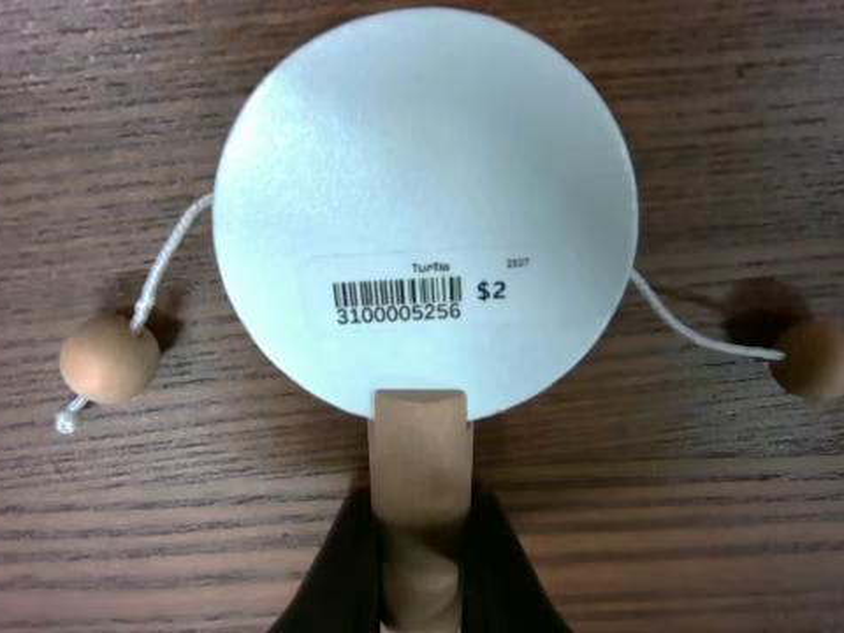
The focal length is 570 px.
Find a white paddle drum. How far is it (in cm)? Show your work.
Position in the image: (428, 185)
Endpoints: (215, 206), (635, 220)
Size in the image = sqrt((635 - 215)**2 + (220 - 206)**2) = 420 px
True size ~ 4.7 cm
Distance = focal length * true size / size in the image = 570 * 4.7 / 420 = 6.4 cm
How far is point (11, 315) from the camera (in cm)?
8.1
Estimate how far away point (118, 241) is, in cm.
7.7
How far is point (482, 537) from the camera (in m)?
0.075
